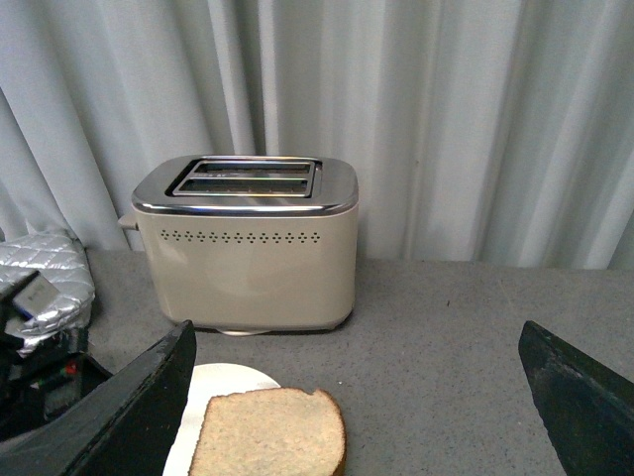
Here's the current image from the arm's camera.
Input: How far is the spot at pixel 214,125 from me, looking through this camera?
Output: It's about 58.2 cm away.
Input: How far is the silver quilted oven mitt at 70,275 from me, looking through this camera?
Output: It's about 54.2 cm away.
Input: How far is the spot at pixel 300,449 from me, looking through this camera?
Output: It's about 33.6 cm away.
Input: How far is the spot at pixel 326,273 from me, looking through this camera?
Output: It's about 43.9 cm away.
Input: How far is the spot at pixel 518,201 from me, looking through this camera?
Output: It's about 60.6 cm away.
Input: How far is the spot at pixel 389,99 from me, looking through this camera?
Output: It's about 53.3 cm away.
